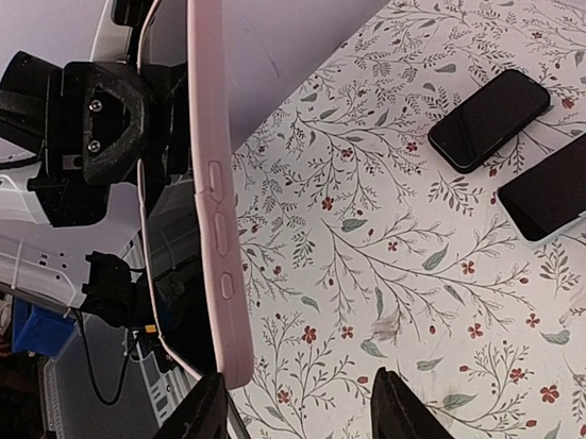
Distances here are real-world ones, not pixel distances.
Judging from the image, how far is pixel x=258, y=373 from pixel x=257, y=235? Estimated: 18.7 cm.
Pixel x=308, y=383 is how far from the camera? That's 36.3 cm.
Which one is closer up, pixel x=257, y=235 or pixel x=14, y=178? pixel x=14, y=178
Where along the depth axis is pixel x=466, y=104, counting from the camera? Depth: 37.9 cm.
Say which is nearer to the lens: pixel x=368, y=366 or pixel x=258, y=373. Pixel x=368, y=366 is closer.
